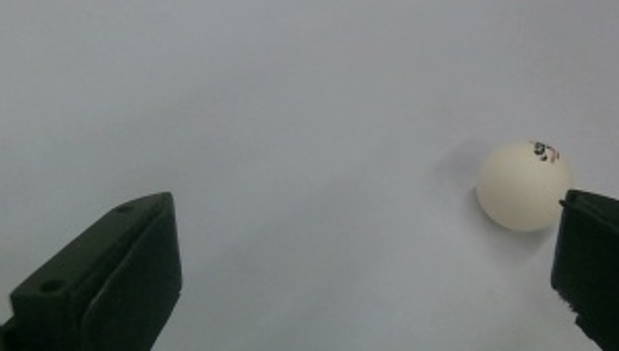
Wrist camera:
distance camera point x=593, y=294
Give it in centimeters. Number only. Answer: 6.9
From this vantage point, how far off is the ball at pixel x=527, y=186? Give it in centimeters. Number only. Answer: 17.8
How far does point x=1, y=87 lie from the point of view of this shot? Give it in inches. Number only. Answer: 8.1
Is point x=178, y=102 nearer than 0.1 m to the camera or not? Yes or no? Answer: no
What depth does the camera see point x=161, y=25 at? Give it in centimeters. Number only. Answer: 24.3
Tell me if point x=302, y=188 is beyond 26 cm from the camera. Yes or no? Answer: no
